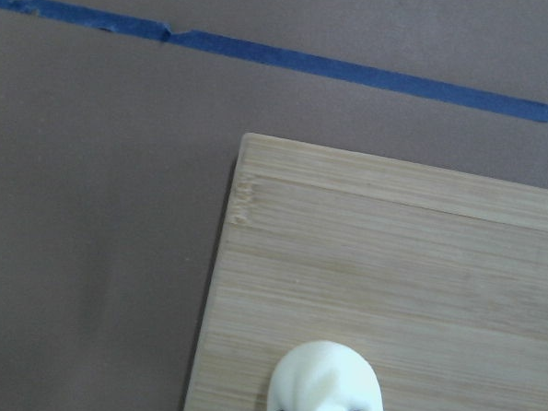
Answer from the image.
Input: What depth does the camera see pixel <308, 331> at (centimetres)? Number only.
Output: 17.7
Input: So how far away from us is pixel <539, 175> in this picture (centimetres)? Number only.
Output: 20.4
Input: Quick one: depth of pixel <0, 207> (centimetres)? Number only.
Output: 19.8
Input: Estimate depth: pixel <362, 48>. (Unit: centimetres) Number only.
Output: 21.4
